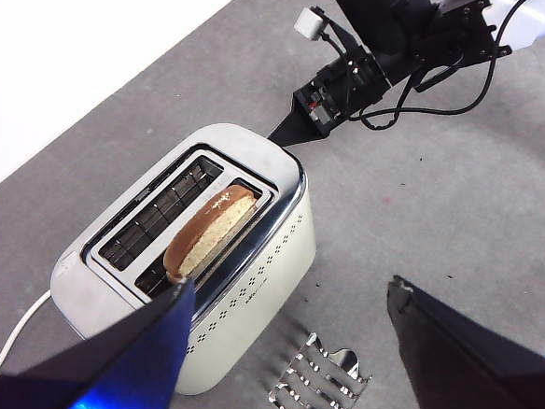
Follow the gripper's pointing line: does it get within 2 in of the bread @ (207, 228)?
No.
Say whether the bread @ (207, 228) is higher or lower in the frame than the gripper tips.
The bread @ (207, 228) is higher in the frame.
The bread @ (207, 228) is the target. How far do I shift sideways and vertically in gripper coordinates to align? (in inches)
In the gripper's own frame, pointing the fingers straight at the bread @ (207, 228) calls for a shift of 2.7 in to the left and 2.6 in down.
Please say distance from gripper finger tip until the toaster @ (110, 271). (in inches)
The toaster @ (110, 271) is 11.9 in away.
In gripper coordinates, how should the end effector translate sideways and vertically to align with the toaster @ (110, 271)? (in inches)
It's 6.5 in to the left and 4.7 in down in the gripper's frame.
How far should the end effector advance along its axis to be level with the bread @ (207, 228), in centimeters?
Estimated 20.3 cm.
